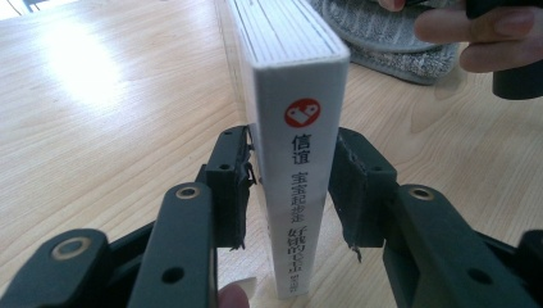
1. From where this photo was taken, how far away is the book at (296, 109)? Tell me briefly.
The range from the camera to the book at (296, 109) is 2.4 in.
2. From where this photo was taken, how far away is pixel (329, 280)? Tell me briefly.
The range from the camera to pixel (329, 280) is 5.6 in.
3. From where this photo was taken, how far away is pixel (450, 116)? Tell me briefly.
The range from the camera to pixel (450, 116) is 8.9 in.
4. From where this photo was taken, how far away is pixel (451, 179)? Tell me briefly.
The range from the camera to pixel (451, 179) is 7.3 in.
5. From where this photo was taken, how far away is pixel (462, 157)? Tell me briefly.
The range from the camera to pixel (462, 157) is 7.7 in.
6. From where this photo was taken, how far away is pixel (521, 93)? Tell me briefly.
The range from the camera to pixel (521, 93) is 5.6 in.
